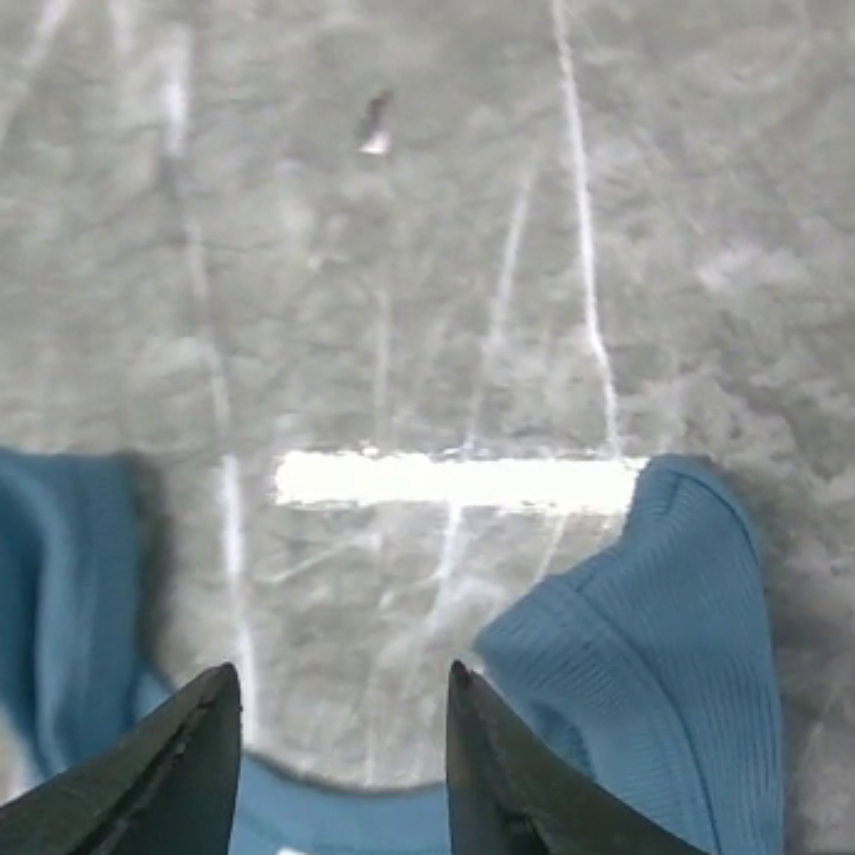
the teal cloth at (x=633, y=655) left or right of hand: Right
